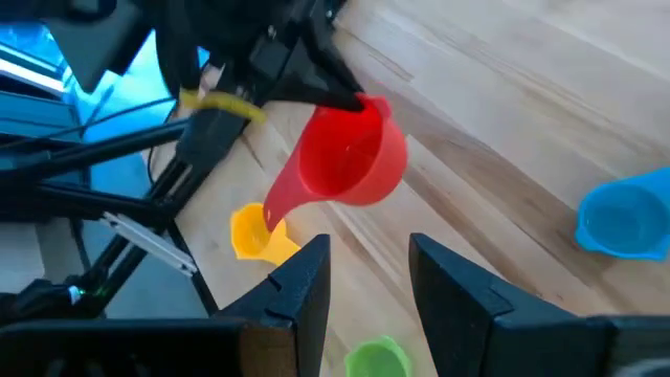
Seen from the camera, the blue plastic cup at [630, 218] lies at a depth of 28 cm.
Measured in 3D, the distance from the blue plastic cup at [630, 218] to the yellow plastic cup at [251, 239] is 41 cm.
